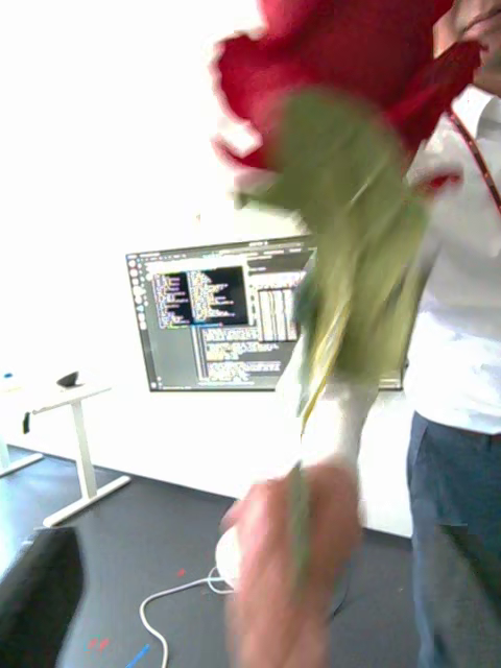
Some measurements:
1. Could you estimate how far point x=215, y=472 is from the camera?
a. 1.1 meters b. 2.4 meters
b. 2.4 meters
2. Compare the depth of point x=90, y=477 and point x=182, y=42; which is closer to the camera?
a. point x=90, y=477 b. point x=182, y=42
b. point x=182, y=42
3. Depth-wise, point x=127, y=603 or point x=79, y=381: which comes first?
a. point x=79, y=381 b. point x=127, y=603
b. point x=127, y=603
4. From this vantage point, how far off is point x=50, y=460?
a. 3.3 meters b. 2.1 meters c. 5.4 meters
a. 3.3 meters
